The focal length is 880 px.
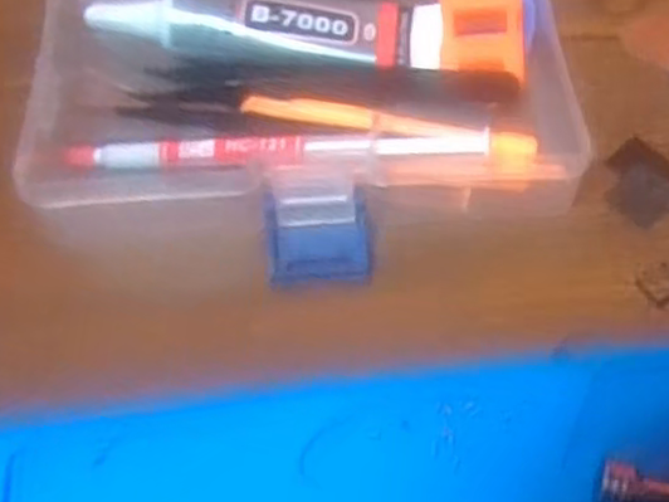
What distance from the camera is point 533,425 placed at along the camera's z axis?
0.206m

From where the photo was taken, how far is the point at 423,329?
0.224 m

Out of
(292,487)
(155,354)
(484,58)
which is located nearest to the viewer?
(292,487)

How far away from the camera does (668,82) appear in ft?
0.875

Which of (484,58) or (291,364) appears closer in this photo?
(291,364)

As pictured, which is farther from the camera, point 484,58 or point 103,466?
point 484,58

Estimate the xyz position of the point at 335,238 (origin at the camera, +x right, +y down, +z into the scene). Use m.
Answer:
(0.000, -0.003, 0.234)

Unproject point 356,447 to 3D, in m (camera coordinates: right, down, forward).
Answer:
(0.005, 0.046, 0.206)

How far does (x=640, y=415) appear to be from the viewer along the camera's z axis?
20.6cm

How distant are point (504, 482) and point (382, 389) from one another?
0.037 metres

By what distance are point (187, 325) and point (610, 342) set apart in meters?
0.107

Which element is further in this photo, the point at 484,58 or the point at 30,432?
the point at 484,58

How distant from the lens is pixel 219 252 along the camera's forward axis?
0.764ft

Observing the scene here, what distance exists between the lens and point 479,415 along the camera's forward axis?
0.685ft

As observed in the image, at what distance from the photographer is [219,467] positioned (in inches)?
8.15

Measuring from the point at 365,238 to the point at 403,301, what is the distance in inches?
0.78

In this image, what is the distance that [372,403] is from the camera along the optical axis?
0.213 metres

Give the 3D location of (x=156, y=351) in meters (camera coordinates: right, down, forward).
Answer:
(-0.044, 0.025, 0.225)

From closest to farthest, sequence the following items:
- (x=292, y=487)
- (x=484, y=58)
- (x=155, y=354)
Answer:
(x=292, y=487) → (x=155, y=354) → (x=484, y=58)

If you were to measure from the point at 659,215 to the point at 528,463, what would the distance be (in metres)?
0.085

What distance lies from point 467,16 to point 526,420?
0.124 meters

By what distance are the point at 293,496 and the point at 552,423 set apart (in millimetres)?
63

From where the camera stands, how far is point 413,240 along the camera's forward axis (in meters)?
0.239
